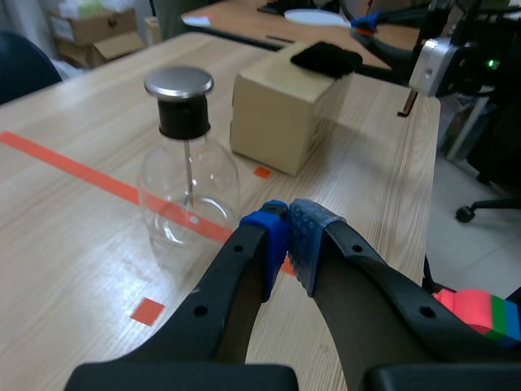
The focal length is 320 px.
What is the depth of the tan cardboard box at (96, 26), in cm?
190.9
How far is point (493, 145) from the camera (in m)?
1.733
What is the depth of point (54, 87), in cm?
51.7
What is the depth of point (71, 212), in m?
0.329
